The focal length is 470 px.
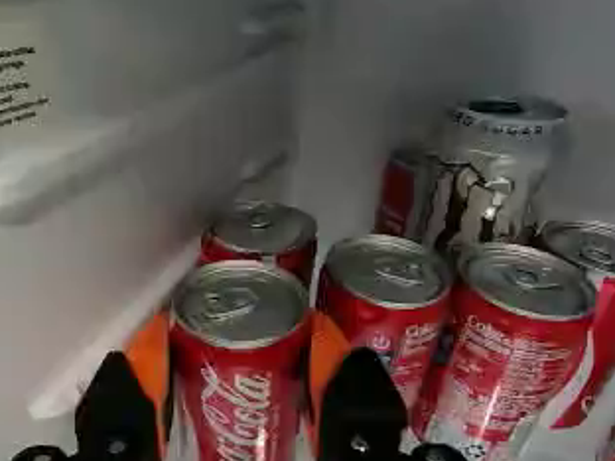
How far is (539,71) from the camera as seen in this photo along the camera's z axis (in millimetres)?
329

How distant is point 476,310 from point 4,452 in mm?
188

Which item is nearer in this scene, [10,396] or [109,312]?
[10,396]

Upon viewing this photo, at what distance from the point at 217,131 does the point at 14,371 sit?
0.152m

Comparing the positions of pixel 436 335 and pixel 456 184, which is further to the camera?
pixel 456 184

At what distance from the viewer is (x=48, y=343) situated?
152 millimetres

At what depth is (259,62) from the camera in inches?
11.04

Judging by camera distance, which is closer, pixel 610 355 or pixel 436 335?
pixel 436 335

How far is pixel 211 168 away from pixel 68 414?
0.451ft

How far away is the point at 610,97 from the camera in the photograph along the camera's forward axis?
32.7 cm

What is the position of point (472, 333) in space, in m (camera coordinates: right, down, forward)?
(0.069, 0.045, 0.211)

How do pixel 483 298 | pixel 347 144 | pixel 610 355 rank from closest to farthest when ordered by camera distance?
pixel 483 298, pixel 610 355, pixel 347 144

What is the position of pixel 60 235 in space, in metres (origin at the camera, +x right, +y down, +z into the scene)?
(-0.083, 0.002, 0.148)

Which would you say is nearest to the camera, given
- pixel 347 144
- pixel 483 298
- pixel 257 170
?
pixel 483 298

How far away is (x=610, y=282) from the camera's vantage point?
0.745 feet

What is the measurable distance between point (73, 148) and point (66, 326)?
65 mm

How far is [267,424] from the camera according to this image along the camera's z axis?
0.164 metres

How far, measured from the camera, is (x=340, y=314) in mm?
203

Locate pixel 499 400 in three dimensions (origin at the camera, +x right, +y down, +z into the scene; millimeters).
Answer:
(83, 76, 218)

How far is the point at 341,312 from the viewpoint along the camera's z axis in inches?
7.95

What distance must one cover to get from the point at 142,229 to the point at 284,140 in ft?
0.580

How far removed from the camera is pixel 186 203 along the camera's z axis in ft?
0.750

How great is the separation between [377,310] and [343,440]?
74mm
